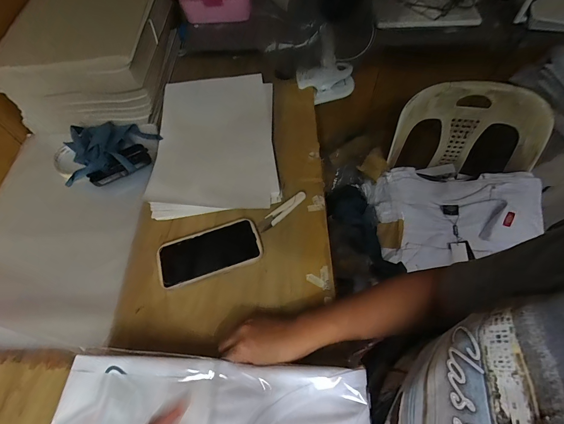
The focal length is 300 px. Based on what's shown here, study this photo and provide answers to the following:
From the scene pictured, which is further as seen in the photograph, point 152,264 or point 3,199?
point 3,199

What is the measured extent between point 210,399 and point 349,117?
3.586 feet

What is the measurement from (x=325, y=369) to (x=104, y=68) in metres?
0.598

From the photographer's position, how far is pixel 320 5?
0.691 m

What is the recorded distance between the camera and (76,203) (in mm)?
534

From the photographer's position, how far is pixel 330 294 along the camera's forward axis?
43.8 cm

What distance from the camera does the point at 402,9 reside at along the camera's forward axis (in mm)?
668

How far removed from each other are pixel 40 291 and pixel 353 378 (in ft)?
1.530

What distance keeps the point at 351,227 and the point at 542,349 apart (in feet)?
1.895

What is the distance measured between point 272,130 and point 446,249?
60.4 centimetres

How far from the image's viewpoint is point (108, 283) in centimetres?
45.9

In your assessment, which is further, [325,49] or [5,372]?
[325,49]

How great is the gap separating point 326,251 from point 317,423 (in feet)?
0.763

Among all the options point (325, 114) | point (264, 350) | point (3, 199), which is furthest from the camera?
point (325, 114)

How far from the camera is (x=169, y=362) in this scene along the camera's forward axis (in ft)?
1.125

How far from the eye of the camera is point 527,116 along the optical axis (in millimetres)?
805

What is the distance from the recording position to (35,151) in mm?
603

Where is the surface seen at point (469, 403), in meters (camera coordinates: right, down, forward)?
(0.129, 0.131, 0.205)

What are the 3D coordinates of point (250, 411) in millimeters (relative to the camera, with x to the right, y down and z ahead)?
(-34, 214, 321)

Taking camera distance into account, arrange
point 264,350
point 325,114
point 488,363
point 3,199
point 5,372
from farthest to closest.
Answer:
point 325,114 → point 3,199 → point 5,372 → point 264,350 → point 488,363

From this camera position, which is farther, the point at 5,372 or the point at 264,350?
the point at 5,372

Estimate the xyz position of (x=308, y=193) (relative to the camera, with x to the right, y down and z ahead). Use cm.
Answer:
(4.7, -3.3, 53.2)

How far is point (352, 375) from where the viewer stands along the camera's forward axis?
0.321 m
